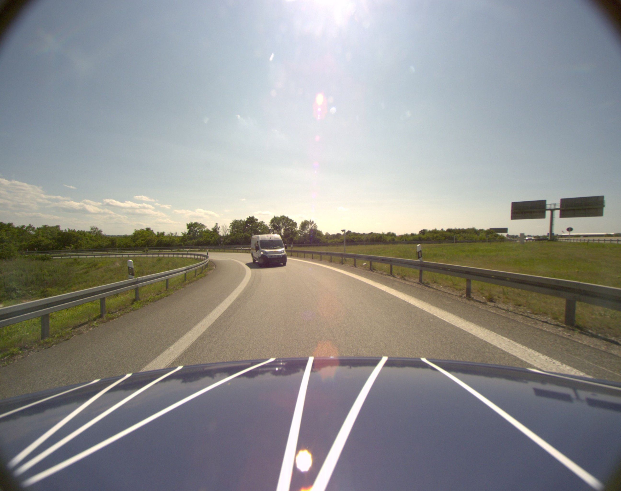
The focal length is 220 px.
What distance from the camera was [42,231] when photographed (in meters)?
73.6

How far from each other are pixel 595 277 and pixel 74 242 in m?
111

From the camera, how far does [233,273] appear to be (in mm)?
14093

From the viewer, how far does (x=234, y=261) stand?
23456 mm

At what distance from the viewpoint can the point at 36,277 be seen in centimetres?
3235

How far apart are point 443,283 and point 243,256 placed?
86.8 ft

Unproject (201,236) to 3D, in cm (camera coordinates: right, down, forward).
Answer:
(-3668, -383, 7283)

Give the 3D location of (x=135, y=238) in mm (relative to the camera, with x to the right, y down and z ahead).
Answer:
(-63145, -3207, 77928)

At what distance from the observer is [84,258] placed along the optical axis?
1891 inches

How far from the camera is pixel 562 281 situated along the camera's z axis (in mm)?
7116

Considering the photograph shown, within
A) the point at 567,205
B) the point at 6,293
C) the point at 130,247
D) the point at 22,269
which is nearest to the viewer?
the point at 6,293

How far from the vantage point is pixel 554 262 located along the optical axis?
11555mm

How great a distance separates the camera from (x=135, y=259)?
40.1 metres

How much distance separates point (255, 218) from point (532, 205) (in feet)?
241

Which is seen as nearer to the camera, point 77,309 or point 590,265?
point 77,309

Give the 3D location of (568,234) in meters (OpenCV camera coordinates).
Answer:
(45.61, -2.37, 38.78)

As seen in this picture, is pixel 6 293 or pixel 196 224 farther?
pixel 196 224

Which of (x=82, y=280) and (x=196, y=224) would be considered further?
(x=196, y=224)

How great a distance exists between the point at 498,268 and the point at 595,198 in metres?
61.9

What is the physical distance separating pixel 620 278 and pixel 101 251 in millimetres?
86332

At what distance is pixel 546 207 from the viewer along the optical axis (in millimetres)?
49115

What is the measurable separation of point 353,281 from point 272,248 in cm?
921

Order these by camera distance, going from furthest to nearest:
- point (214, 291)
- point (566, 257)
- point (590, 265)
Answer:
point (566, 257), point (590, 265), point (214, 291)
